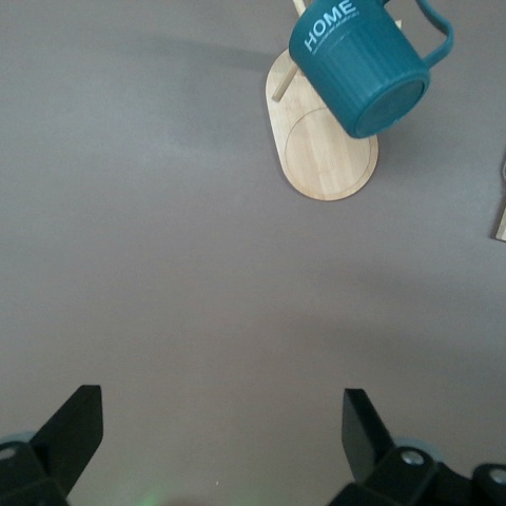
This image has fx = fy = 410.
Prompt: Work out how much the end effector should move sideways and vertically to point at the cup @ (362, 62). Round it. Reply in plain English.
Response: 10 centimeters right and 20 centimeters up, then it's aligned.

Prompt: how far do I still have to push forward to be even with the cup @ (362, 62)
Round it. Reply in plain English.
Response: Close to 17 centimeters.

